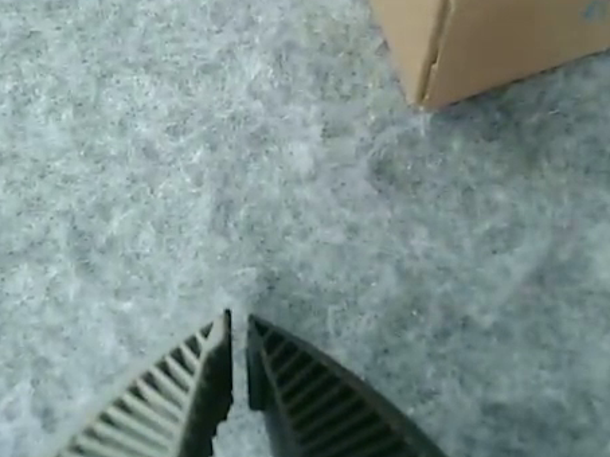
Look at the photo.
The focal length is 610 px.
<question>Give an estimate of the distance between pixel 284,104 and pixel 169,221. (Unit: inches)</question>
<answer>It's about 1.8 in.</answer>
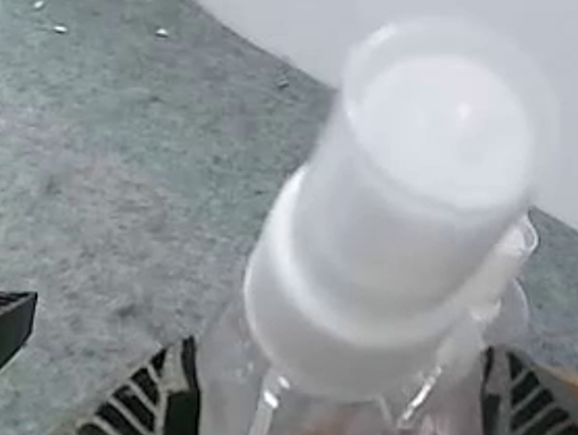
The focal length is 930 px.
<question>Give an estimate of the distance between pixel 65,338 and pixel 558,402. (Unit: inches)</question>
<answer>It's about 12.8 in.</answer>
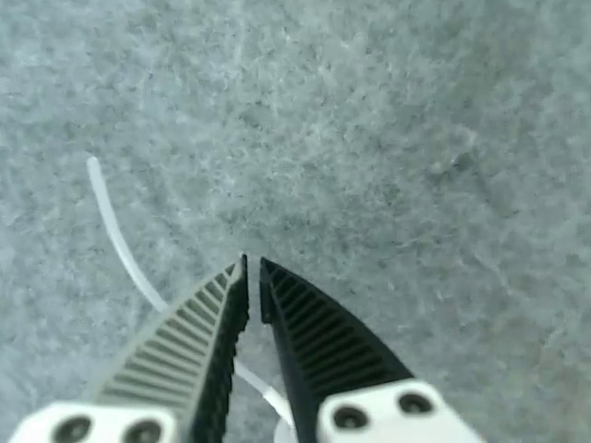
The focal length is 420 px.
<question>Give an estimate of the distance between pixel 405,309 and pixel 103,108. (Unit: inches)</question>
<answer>It's about 4.8 in.</answer>
